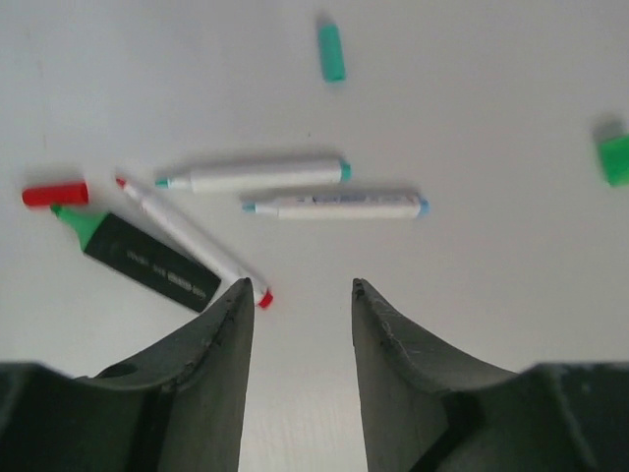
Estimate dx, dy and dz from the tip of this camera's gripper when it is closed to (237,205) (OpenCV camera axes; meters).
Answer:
(-0.041, -0.036, 0.098)

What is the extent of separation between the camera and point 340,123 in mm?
254

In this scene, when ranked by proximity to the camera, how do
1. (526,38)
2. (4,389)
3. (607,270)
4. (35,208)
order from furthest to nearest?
(607,270) → (526,38) → (35,208) → (4,389)

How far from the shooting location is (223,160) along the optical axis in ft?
0.802

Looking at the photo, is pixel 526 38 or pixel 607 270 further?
pixel 607 270

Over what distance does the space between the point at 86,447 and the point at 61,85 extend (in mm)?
241

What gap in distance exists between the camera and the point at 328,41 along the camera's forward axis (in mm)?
243

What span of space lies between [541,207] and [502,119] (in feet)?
0.210

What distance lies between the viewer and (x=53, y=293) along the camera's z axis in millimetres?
235

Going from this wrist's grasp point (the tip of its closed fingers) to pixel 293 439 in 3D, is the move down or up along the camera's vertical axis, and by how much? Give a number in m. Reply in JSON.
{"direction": "down", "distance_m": 0.110}

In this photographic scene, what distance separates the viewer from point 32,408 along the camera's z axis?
1.33 inches

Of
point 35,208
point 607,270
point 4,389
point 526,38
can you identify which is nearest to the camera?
point 4,389

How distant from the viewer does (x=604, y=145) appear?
28.0cm

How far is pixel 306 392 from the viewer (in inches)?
10.40

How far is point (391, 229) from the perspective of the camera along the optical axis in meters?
0.265

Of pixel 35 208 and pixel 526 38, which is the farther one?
pixel 526 38

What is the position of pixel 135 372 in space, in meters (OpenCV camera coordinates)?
(-0.031, 0.023, 0.071)

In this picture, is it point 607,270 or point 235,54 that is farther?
point 607,270

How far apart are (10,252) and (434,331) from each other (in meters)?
0.257

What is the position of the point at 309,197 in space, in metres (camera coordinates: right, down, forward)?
(-0.003, -0.023, 0.249)

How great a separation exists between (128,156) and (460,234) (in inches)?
8.15

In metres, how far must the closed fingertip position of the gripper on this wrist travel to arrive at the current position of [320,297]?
0.113

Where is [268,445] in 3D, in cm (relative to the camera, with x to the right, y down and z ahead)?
(-2.9, 13.2, 26.3)

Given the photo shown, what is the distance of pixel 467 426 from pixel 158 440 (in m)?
0.039

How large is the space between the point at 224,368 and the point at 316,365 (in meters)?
0.181

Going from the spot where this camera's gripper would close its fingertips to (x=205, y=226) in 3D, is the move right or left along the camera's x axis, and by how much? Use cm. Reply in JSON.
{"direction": "left", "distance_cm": 5.9}

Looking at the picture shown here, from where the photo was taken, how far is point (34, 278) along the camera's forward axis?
232 mm
